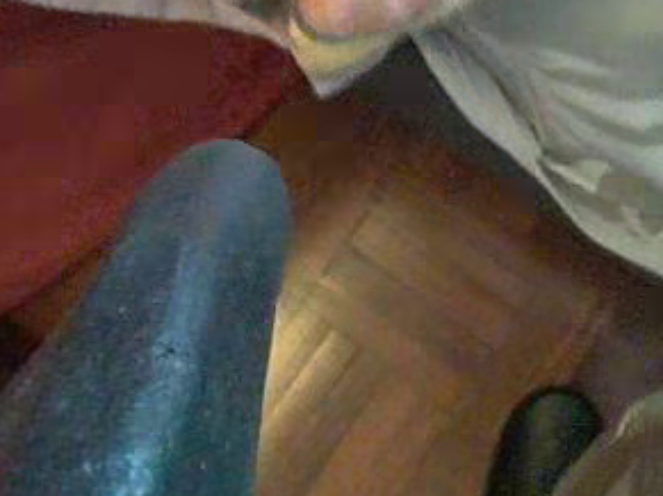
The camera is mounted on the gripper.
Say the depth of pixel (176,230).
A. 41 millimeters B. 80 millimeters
B. 80 millimeters
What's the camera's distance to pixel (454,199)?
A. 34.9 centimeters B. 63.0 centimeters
B. 63.0 centimeters
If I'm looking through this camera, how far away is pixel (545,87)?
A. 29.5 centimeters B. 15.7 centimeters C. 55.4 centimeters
A. 29.5 centimeters
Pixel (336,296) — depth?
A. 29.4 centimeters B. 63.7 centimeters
B. 63.7 centimeters
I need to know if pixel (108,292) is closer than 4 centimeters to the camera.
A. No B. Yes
A. No
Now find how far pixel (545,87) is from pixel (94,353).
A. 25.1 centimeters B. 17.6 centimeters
A. 25.1 centimeters
